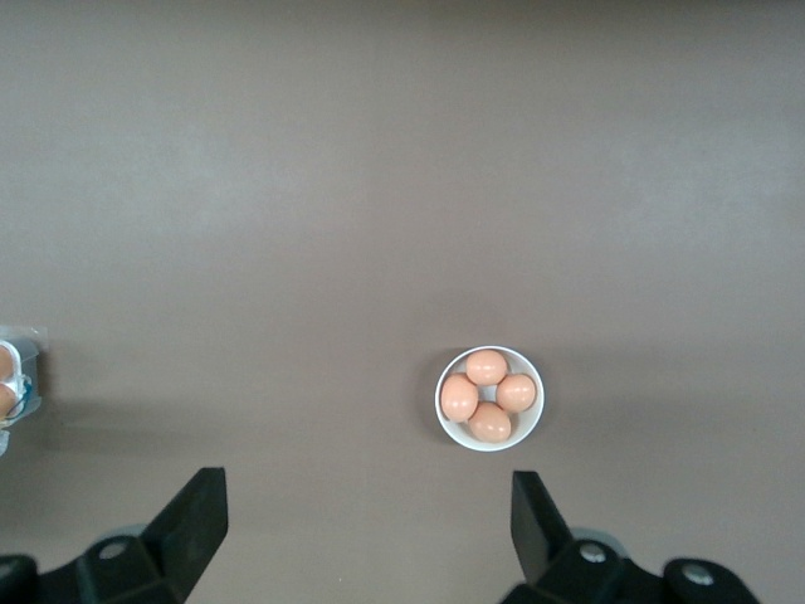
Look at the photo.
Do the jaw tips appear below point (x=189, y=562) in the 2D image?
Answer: No.
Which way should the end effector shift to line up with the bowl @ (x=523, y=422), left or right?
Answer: Right, I think.
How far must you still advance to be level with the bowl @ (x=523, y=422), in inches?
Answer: 14.4 in ahead.
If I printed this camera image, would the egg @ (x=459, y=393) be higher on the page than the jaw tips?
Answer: Yes.
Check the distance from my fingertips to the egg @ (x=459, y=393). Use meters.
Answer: The egg @ (x=459, y=393) is 0.373 m away.
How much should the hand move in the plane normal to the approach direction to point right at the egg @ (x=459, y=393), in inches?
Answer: You'd move 2.9 in right and 3.1 in down.
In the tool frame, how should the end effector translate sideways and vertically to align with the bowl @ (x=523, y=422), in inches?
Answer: Go 5.8 in right and 4.5 in down.
